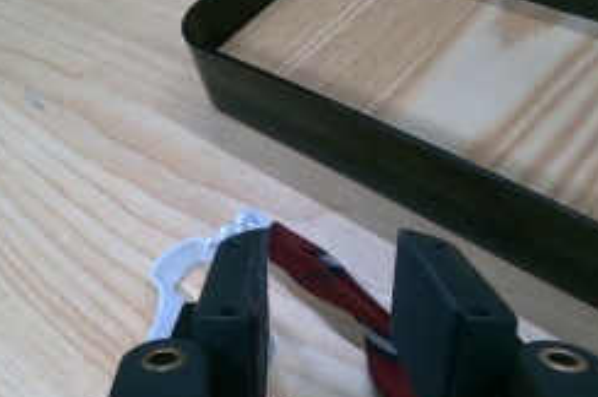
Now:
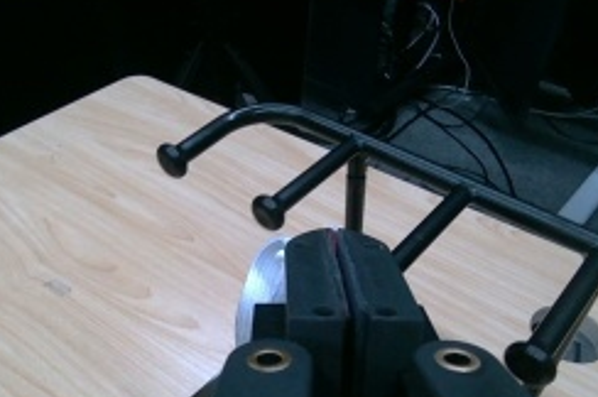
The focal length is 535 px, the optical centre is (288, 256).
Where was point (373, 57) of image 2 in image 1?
out of view
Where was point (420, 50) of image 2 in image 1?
out of view
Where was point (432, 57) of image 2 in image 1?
out of view
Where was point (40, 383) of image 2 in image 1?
[16, 48]
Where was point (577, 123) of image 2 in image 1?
out of view
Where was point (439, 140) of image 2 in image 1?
out of view
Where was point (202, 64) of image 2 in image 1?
out of view
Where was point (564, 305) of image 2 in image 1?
moved
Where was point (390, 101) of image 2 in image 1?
out of view
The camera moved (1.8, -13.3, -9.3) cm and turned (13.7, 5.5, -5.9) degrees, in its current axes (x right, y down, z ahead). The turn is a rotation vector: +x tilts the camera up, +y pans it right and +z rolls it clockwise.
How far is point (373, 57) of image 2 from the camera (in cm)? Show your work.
Match in image 1: out of view, so can't triangulate
Estimated depth ≈ 158.0 cm
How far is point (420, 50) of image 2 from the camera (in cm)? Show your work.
Match in image 1: out of view, so can't triangulate
Estimated depth ≈ 185.3 cm
